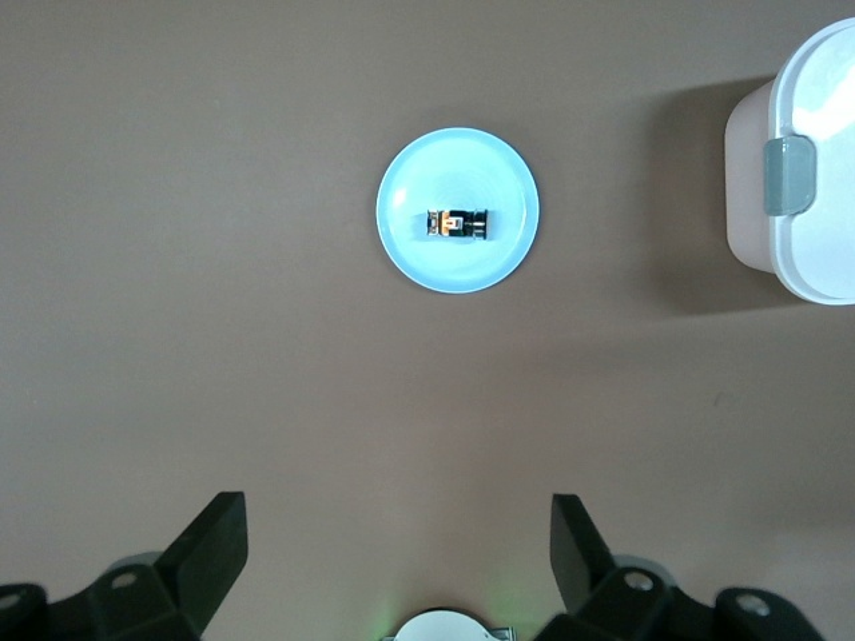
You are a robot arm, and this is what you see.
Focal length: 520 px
Prompt: Quick one: depth of the light blue plate? In cm, please. Answer in a sentence.
Response: The distance from the camera to the light blue plate is 59.8 cm.

Prompt: Grasp planning: width of the light blue plate? In cm, please. Answer in a sentence.
Response: The span of the light blue plate from edge to edge is 18.5 cm.

